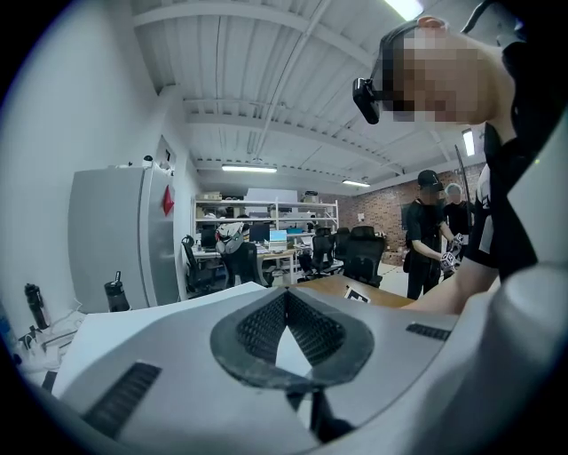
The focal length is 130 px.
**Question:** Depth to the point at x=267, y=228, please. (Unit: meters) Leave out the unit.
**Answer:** 2.905

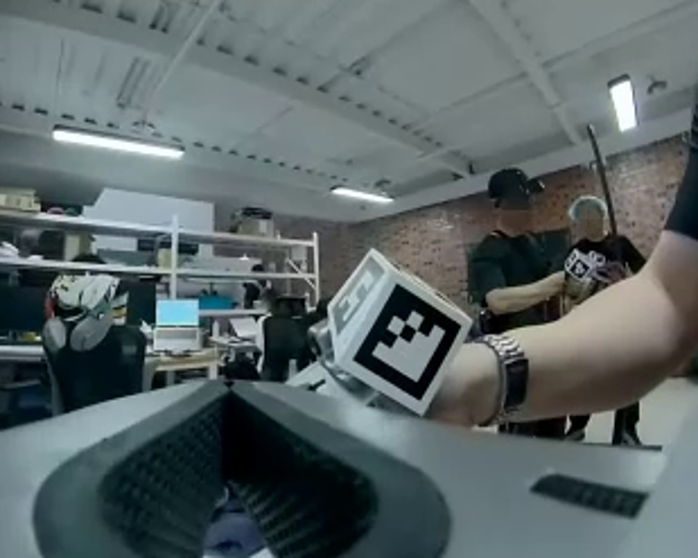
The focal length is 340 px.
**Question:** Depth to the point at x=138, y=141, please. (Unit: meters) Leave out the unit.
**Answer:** 2.301

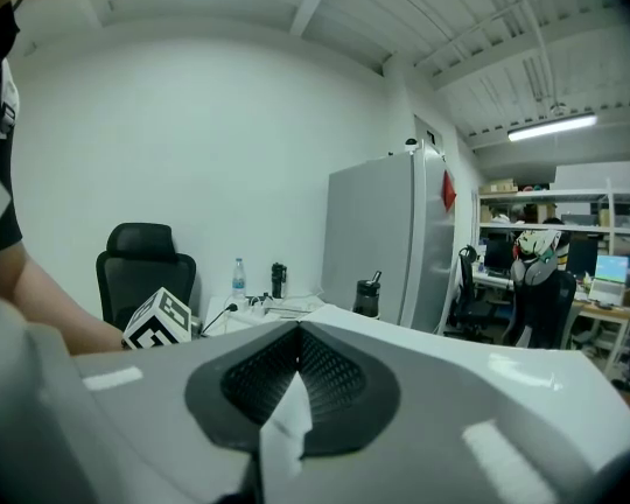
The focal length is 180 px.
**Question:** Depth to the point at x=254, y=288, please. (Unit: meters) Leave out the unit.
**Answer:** 0.976

